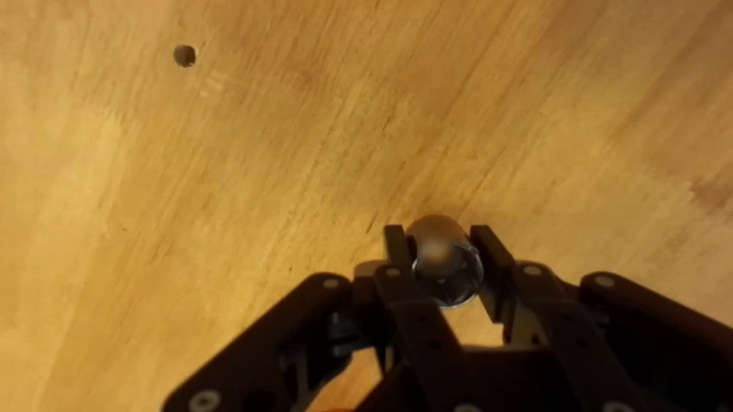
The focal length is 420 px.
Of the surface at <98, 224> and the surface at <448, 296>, the surface at <448, 296> is higher.
